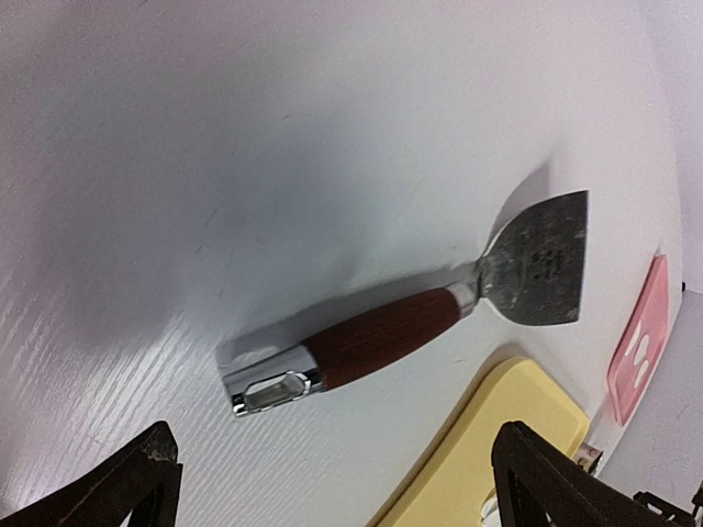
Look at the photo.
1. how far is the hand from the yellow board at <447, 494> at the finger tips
228 mm
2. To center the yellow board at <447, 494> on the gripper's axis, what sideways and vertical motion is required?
right by 84 mm, then down by 194 mm
